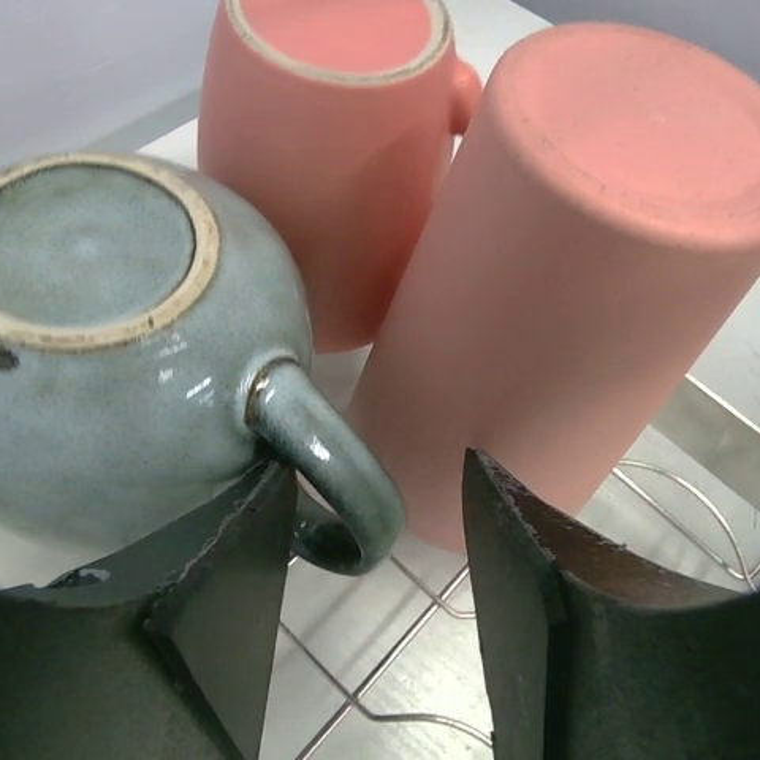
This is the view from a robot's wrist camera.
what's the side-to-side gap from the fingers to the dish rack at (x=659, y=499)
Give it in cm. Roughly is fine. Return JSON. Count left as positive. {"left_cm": -12}
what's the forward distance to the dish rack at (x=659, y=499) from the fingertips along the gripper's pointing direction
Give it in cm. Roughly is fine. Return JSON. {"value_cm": 6}
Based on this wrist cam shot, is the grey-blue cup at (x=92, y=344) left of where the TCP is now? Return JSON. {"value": true}
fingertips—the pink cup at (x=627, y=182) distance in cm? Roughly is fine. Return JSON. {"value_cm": 8}
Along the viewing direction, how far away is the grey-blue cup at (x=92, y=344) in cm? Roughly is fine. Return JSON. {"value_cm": 12}
